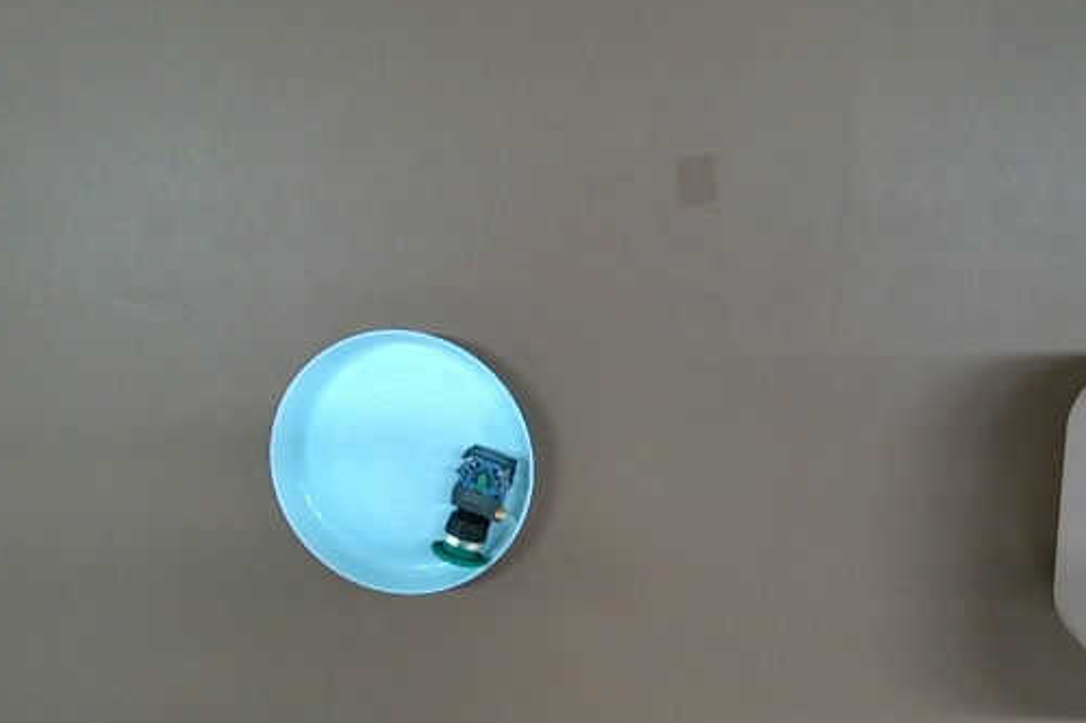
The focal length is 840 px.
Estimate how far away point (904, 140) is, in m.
0.531
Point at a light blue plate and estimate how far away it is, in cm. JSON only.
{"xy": [379, 420], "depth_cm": 58.8}
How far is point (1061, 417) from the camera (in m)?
0.554
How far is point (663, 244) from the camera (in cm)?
55.4
